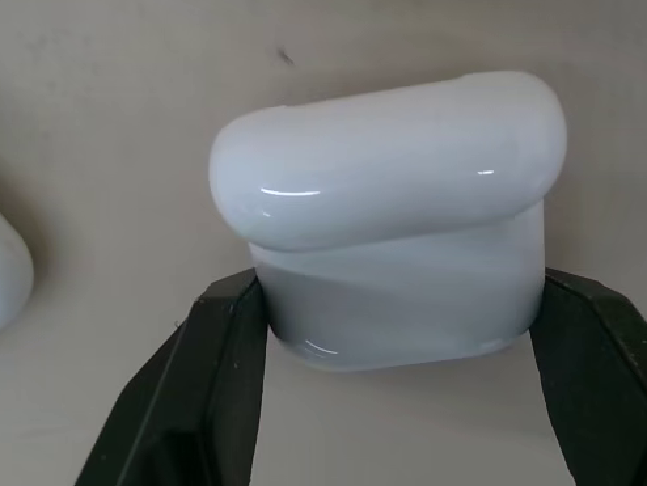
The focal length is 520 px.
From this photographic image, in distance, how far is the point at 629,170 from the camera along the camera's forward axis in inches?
3.49

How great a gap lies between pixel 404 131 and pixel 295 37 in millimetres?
33

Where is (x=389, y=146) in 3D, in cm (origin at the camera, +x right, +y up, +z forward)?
(0.9, 1.3, 7.0)

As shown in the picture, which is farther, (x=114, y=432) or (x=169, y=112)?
(x=169, y=112)

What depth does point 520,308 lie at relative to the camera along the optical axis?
86mm

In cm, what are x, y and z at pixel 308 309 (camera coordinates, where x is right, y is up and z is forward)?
(-0.2, -1.1, 8.9)

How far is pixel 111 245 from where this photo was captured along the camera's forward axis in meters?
0.107

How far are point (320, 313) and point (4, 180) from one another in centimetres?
7.0

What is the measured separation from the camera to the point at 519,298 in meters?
0.085

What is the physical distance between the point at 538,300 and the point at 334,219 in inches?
1.64

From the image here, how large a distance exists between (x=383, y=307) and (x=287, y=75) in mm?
44

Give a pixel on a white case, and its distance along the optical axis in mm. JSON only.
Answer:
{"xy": [393, 222], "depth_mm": 74}

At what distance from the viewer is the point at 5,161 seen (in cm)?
10.5

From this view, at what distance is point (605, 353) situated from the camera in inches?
2.69

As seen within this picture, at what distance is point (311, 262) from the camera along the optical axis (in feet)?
0.277

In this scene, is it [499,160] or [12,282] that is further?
[12,282]

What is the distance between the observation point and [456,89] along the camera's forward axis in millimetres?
74

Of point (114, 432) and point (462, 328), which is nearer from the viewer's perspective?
point (114, 432)
